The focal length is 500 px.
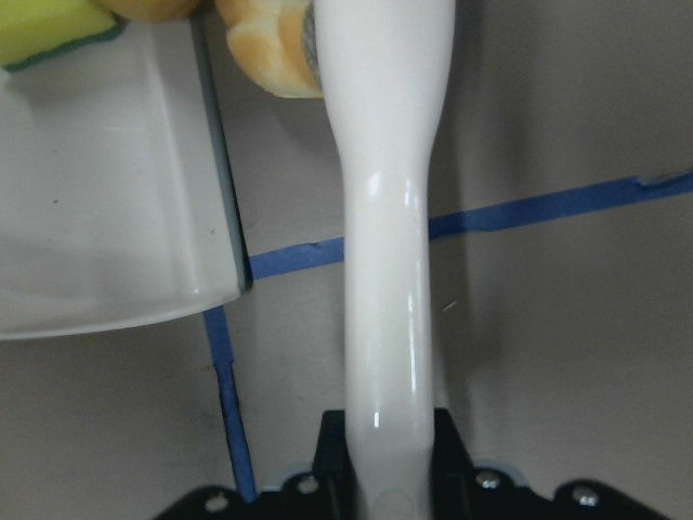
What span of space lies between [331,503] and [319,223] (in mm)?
122

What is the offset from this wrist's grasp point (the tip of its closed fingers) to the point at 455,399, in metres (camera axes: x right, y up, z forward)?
(0.031, 0.003, 0.040)

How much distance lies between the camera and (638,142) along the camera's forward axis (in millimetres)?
186

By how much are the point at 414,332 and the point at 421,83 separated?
6.3cm

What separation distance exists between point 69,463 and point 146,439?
0.137 ft

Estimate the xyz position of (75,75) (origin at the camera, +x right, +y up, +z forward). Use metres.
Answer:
(-0.122, 0.084, 0.225)

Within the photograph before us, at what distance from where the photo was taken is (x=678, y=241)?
184 mm

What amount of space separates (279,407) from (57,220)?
0.431ft

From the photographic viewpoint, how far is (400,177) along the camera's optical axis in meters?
0.128

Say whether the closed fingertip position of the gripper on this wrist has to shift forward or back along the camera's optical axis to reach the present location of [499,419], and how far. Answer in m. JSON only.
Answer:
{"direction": "forward", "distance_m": 0.037}

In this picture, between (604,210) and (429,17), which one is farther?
(604,210)

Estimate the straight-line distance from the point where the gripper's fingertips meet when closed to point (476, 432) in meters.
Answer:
0.056

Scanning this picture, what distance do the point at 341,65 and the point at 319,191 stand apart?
8.1 centimetres

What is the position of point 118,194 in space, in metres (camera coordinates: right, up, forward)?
(-0.102, 0.030, 0.223)

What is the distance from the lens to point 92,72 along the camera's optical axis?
0.224m

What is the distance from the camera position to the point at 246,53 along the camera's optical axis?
181 millimetres

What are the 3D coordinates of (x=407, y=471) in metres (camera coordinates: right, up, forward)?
(0.015, -0.052, 0.124)

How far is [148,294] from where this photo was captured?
0.725ft

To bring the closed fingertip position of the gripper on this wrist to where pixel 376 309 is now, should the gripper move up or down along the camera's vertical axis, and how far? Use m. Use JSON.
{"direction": "up", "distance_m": 0.046}

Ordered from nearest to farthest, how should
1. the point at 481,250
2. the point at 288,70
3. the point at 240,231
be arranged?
the point at 288,70 → the point at 481,250 → the point at 240,231

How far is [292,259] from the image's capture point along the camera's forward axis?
0.692 feet

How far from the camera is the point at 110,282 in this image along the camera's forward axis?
0.225 meters

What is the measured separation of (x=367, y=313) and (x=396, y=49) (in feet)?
0.220

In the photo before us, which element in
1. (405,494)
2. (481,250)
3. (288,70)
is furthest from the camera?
(481,250)

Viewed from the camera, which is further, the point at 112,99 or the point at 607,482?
the point at 112,99

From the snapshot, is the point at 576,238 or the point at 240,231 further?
the point at 240,231

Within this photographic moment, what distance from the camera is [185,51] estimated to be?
0.216 meters
